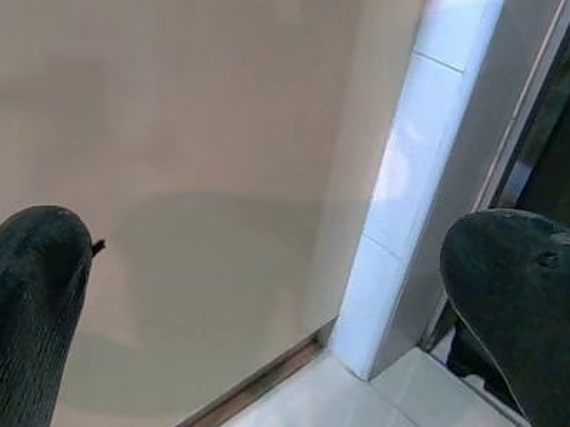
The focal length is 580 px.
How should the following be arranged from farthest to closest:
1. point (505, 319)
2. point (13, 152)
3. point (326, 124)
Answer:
point (326, 124), point (13, 152), point (505, 319)

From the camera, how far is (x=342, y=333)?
3.186 ft

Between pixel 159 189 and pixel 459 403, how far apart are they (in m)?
0.75

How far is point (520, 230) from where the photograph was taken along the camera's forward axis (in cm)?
8.9

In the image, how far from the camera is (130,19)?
381mm

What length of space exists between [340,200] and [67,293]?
26.23 inches

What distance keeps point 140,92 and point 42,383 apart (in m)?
0.37

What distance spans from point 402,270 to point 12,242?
2.532ft

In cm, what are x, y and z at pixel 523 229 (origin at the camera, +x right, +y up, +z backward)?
(3.5, -0.2, -8.9)

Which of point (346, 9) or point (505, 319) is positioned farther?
point (346, 9)

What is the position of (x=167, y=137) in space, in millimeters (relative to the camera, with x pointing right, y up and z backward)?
(-98, 63, -473)

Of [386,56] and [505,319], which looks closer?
[505,319]

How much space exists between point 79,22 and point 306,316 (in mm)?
593

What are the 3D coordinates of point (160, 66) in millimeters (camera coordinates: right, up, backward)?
(-94, 111, -425)

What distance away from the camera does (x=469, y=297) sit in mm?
99

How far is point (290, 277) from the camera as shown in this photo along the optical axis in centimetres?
77.1

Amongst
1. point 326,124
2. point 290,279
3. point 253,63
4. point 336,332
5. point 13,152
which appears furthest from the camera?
point 336,332

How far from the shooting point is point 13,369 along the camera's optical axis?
0.220ft

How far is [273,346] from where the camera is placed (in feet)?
2.75

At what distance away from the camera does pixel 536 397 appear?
3.34 inches

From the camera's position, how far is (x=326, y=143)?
65.3 centimetres

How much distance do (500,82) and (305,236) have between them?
29.0cm
